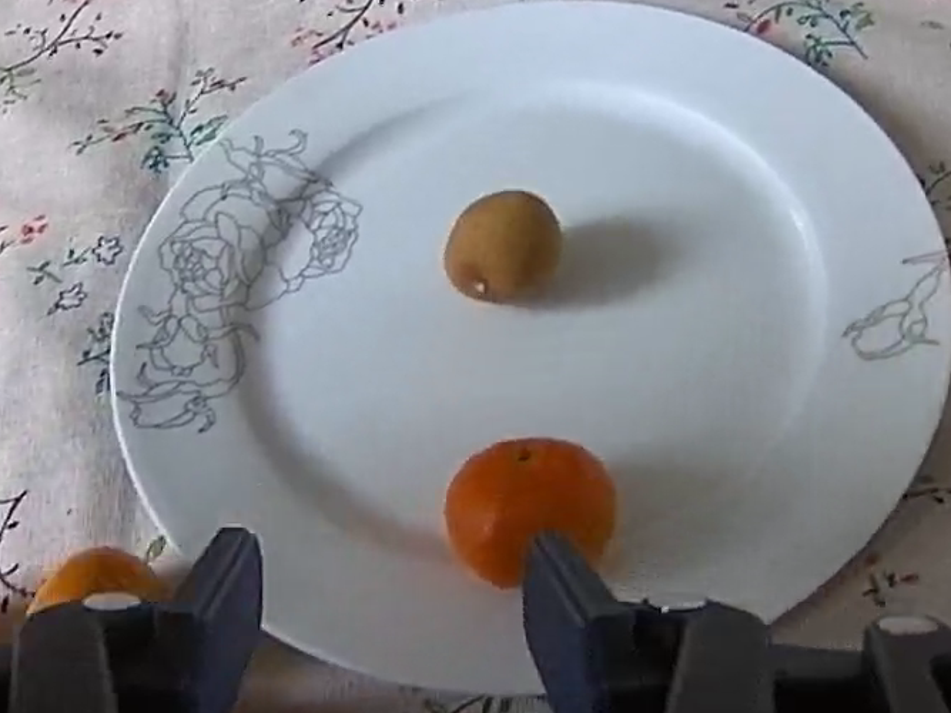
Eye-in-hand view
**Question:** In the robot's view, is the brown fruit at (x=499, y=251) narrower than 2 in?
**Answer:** Yes

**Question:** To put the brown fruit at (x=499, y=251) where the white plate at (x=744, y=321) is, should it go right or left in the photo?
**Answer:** right

